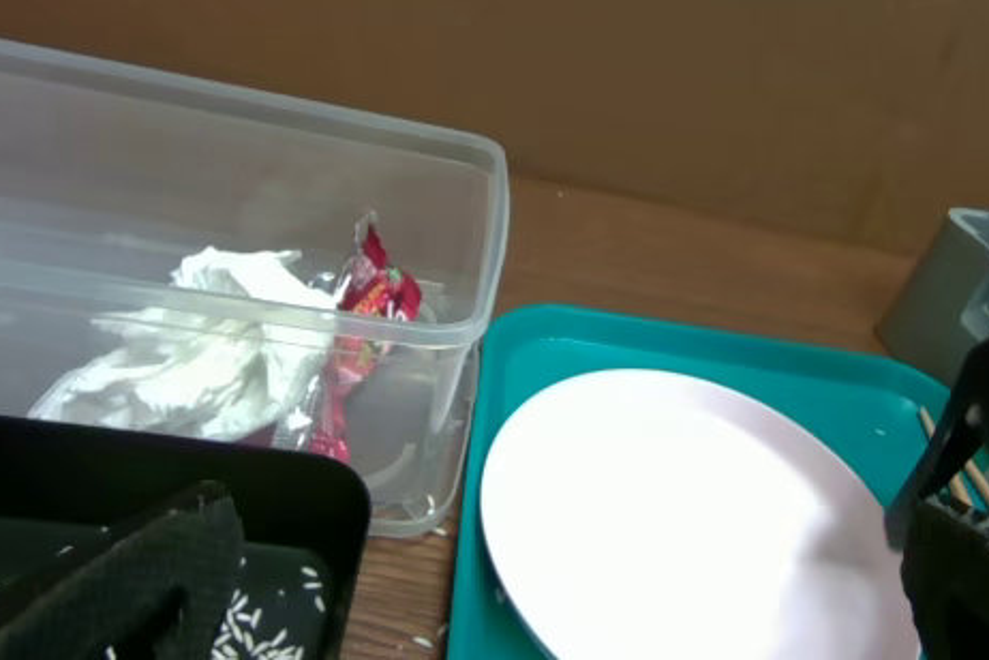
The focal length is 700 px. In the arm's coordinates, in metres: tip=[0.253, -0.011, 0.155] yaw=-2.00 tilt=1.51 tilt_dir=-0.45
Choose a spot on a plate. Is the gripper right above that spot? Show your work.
Plate: at (681, 519)
Spot straight below the gripper: below the image
Offset right in the image ≈ 0.089 m
Offset up in the image ≈ 0.150 m
Image right, in the arm's axes = (cos(yaw), sin(yaw)) = (cos(-2.00), sin(-2.00)) = (-0.416, -0.909)
Image up, in the arm's axes = (-sin(yaw), cos(yaw)) = (0.909, -0.416)
Move = offset right · image right + offset up · image up = 0.089 · (-0.416, -0.909) + 0.150 · (0.909, -0.416) = (0.099, -0.143) m
Target = tip + move = (0.253, -0.011) + (0.099, -0.143) = (0.352, -0.154) m
Distance to move = √(0.099² + (-0.143)²) = 0.174 m
Lined up (within 0.02 m)? 0.174 ≥ 0.02, so no
